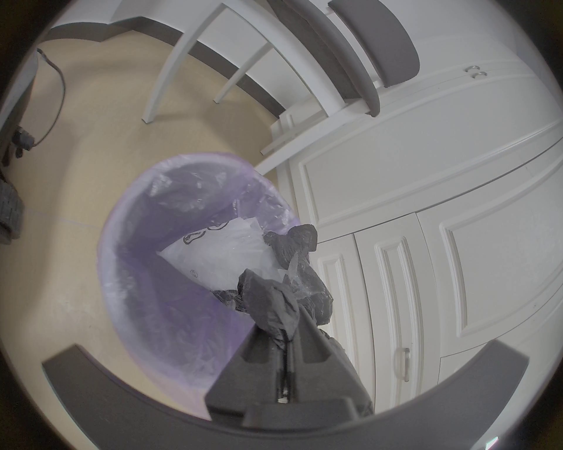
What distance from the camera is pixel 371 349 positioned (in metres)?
0.309

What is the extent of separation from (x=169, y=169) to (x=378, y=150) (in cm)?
54.4

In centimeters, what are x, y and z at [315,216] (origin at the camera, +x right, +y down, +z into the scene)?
(12.1, -3.0, 52.6)

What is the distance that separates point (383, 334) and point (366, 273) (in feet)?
0.583

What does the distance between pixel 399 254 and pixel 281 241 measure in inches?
14.60

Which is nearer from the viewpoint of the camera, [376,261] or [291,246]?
[291,246]

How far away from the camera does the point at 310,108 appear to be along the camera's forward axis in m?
0.644

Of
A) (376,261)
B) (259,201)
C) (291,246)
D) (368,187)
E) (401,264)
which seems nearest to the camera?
(291,246)

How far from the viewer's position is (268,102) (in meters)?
0.881

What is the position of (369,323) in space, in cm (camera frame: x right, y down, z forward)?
(24.0, 26.7, 33.7)

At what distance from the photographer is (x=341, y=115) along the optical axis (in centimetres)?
22.0

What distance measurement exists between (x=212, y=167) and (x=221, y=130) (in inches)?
19.97

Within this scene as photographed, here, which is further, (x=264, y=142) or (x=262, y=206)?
(x=264, y=142)

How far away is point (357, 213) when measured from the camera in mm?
429

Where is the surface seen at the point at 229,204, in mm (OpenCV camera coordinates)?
(-66, -27, 185)

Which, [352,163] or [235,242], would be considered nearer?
[235,242]

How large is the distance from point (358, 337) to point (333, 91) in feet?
1.900

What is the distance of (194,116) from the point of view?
0.423 metres

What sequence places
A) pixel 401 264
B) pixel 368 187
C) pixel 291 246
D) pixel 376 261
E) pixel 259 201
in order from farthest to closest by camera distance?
pixel 368 187, pixel 376 261, pixel 401 264, pixel 259 201, pixel 291 246

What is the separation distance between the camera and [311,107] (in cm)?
64.1

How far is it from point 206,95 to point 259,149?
357 millimetres

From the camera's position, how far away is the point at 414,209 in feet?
1.057

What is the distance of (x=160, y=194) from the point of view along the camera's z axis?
0.349 feet
